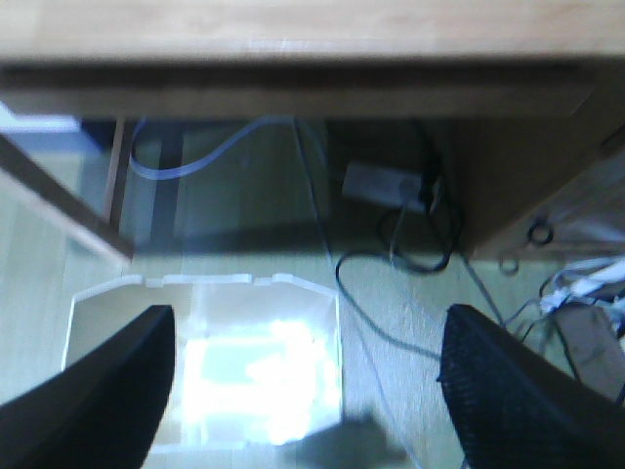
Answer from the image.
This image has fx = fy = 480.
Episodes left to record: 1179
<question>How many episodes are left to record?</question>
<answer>1179 episodes</answer>
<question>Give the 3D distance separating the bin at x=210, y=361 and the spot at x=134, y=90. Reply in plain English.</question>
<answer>The vector from the bin at x=210, y=361 to the spot at x=134, y=90 has a length of 68.5cm.</answer>
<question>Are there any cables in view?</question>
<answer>Yes, there are several cables.</answer>
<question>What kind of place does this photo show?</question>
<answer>It shows the floor beneath and in front of a desk or table, with loose cables lying around.</answer>
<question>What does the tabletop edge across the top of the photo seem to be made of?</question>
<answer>It seems to be made of wood.</answer>
